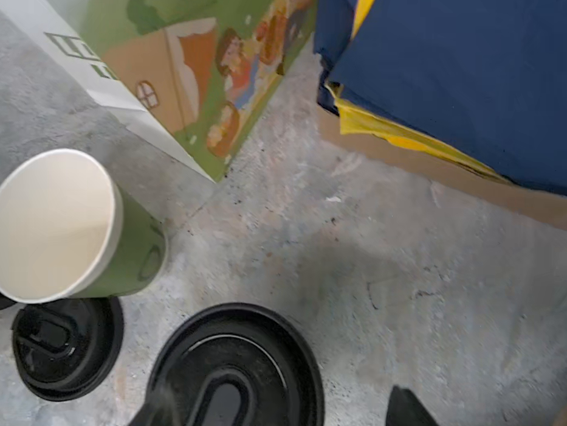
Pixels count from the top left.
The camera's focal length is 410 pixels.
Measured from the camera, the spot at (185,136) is 281mm away.
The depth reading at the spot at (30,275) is 249mm.
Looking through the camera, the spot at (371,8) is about 313mm away.
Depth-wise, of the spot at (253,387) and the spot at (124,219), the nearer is the spot at (253,387).
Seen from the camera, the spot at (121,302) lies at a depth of 343mm.
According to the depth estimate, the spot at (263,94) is 355mm from the camera.
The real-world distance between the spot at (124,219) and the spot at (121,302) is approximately 115mm.
